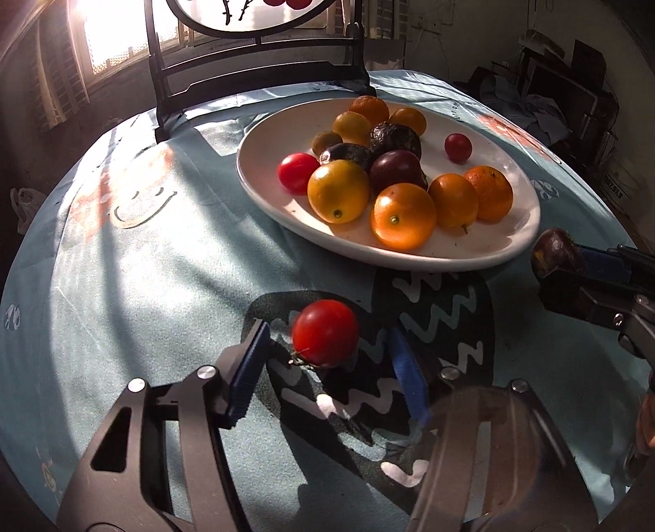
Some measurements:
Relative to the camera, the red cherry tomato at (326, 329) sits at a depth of 10 cm.
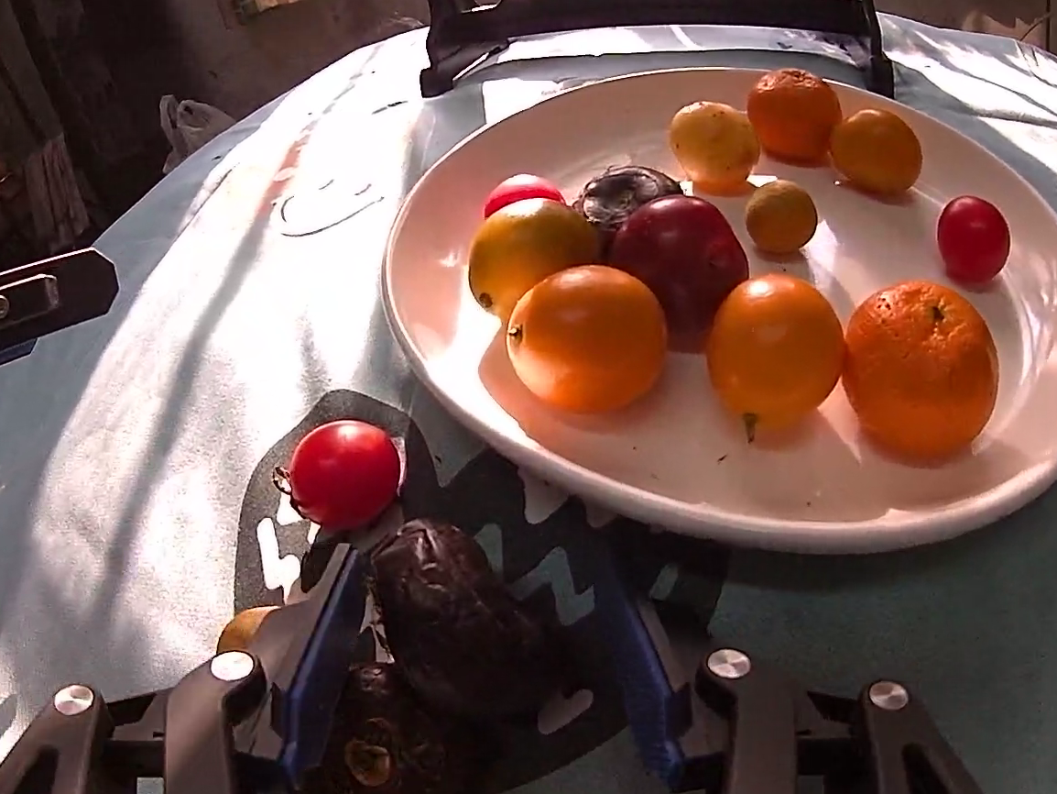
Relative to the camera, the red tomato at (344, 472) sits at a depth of 15 cm.
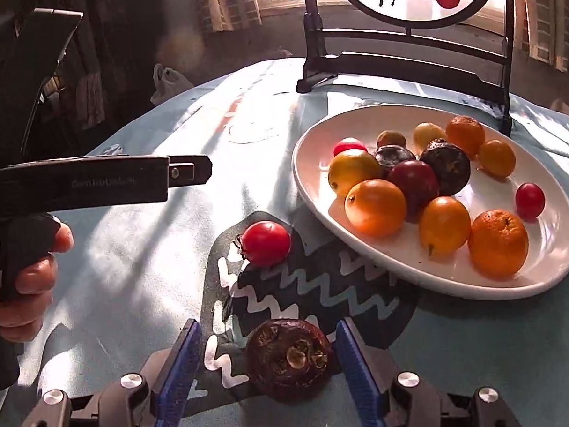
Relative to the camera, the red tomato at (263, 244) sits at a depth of 18 cm.
